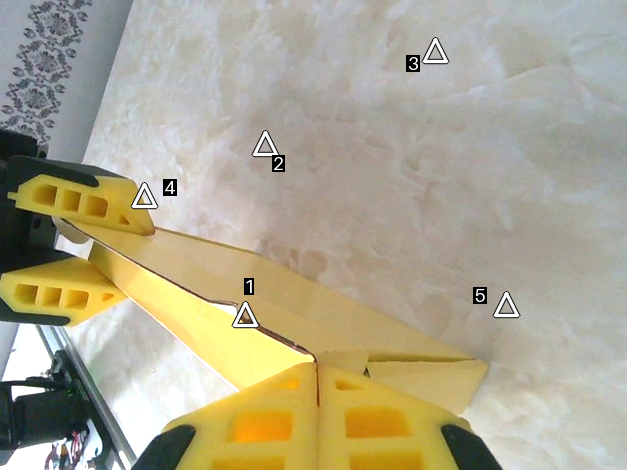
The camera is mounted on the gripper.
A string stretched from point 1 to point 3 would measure 0.227 metres.
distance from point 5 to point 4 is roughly 0.426 metres
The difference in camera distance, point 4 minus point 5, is 0.269 metres.
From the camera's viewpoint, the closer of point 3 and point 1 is point 1.
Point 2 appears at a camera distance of 0.352 metres.
